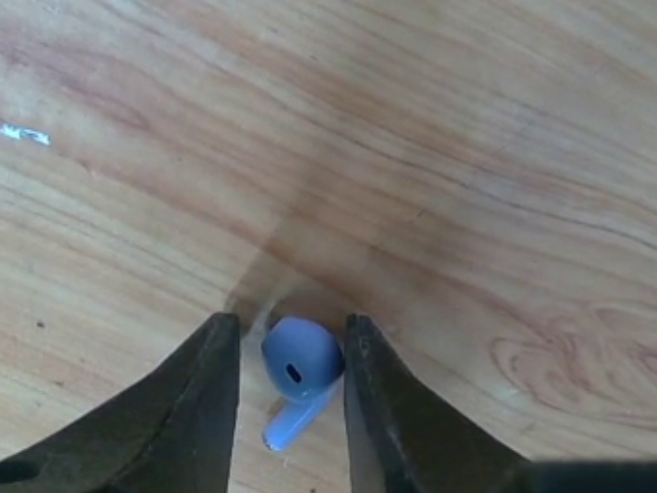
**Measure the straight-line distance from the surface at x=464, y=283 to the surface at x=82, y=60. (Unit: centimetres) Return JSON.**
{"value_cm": 8}

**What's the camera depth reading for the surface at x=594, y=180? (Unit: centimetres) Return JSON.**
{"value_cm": 14}

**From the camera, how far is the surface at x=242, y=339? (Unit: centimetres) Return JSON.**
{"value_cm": 15}

